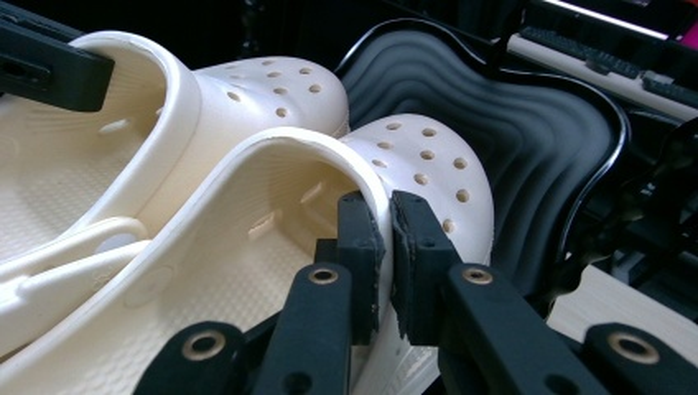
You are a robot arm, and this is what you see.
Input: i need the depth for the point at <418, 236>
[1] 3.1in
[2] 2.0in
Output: [1] 3.1in
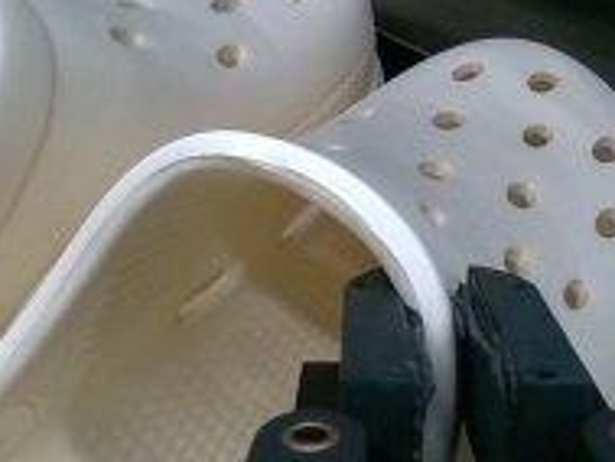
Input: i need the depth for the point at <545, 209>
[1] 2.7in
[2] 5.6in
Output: [2] 5.6in
